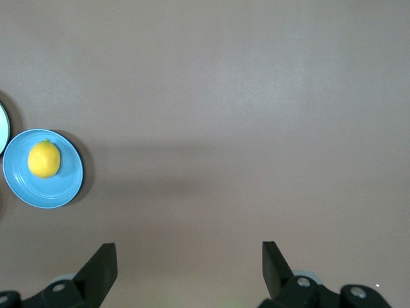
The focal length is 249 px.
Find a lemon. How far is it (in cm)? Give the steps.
Pixel: (45, 160)
Edge pixels: (32, 148), (56, 172)
Apparent span = √((56 − 32)² + (172 − 148)²) = 34 px
Physical span ≈ 7.5 cm
Depth = focal length × physical span ÷ apparent span = 249 × 7.5 ÷ 34 = 54.9 cm
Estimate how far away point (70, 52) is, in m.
0.574
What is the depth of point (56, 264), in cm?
66.9
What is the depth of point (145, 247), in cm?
64.8
